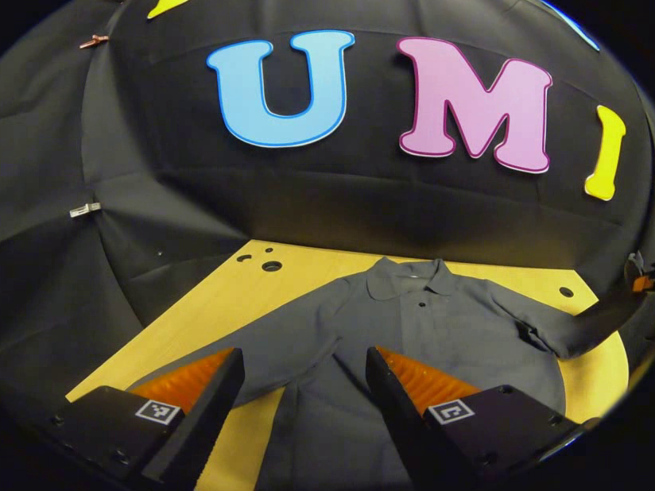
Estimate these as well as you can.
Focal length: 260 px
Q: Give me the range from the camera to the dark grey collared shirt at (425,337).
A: It's 15.8 inches away.
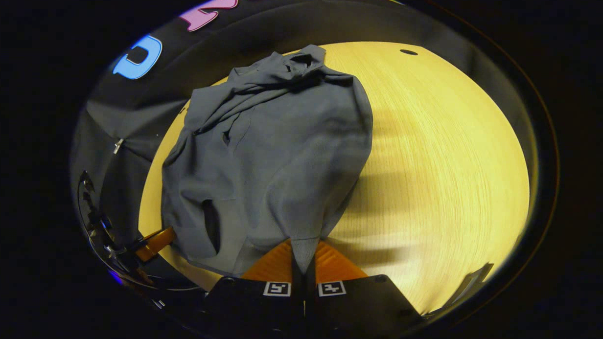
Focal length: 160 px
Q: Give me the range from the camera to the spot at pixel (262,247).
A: It's 5.3 inches away.
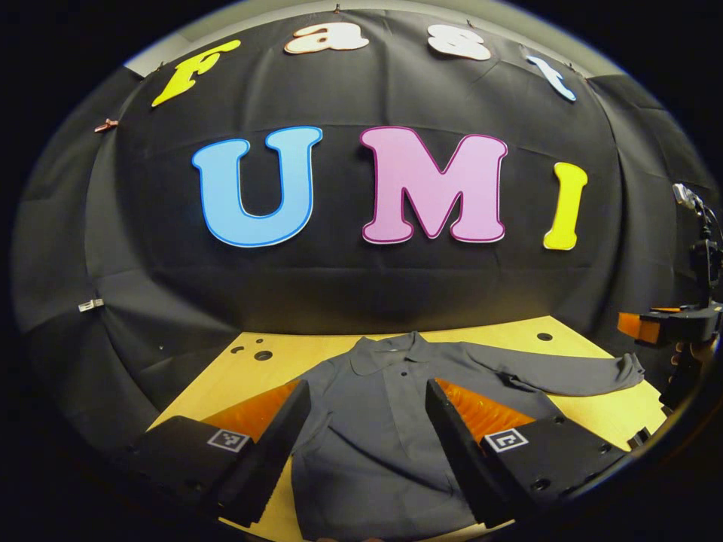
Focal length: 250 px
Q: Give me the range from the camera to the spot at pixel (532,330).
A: It's 23.0 inches away.
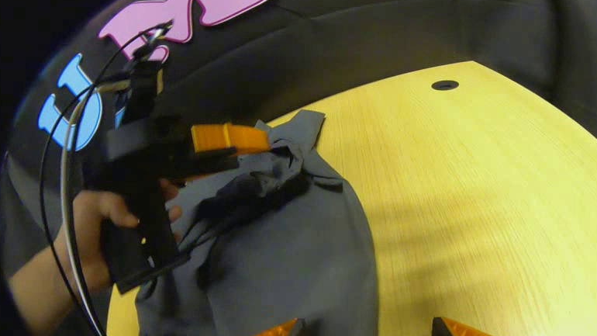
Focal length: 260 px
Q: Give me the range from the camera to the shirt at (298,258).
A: It's 9.5 inches away.
